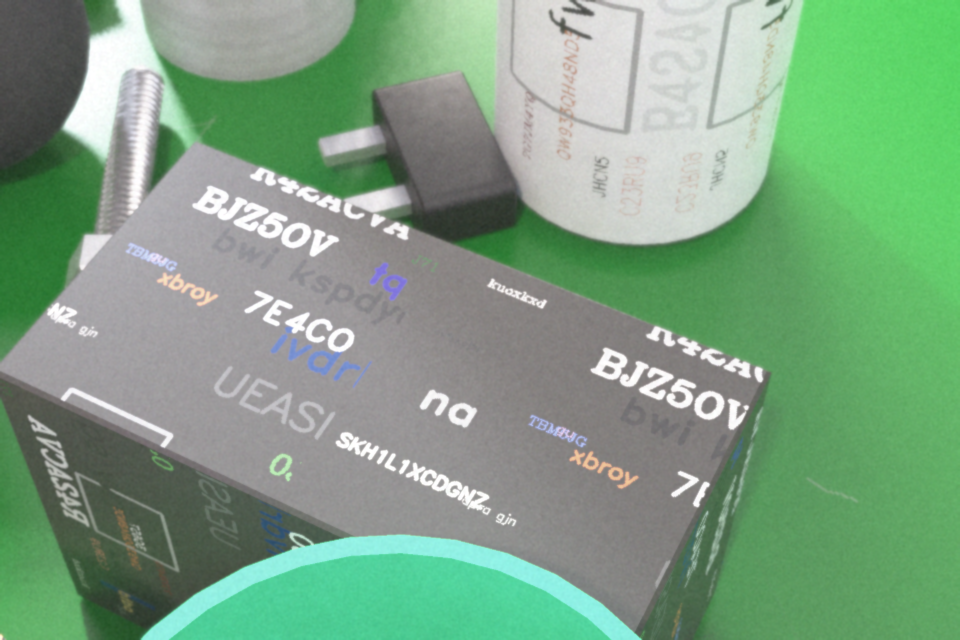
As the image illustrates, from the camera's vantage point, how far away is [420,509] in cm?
25.8

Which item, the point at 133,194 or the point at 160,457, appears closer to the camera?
the point at 160,457

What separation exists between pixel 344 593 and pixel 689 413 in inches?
2.75

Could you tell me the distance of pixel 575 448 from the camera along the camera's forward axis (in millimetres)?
265

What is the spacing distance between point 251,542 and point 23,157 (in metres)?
0.164

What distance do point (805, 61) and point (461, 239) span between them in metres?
0.117

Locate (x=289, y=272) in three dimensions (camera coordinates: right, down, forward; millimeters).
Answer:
(-34, -9, 288)

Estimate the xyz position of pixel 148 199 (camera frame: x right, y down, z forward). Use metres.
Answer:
(-0.062, -0.023, 0.299)

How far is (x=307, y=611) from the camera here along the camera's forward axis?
0.773 feet

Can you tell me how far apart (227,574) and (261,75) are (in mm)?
184

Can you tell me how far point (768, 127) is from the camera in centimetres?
38.3

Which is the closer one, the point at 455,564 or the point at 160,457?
the point at 455,564

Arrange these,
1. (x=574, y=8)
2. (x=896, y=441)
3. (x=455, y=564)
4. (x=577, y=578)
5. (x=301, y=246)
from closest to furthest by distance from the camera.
(x=455, y=564), (x=577, y=578), (x=301, y=246), (x=574, y=8), (x=896, y=441)

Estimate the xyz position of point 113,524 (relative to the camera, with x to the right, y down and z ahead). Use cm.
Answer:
(-6.8, 3.8, 29.8)

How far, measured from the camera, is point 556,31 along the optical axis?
0.349 meters

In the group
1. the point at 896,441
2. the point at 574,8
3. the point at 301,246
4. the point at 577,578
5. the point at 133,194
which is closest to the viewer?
the point at 577,578

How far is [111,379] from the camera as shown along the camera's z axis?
0.895 ft

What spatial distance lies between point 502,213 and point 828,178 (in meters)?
0.088

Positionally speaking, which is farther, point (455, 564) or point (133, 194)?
point (133, 194)

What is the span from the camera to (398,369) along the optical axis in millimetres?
275

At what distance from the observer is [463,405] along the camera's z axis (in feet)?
0.887

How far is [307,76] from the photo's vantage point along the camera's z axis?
1.430 feet

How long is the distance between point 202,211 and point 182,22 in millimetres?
141
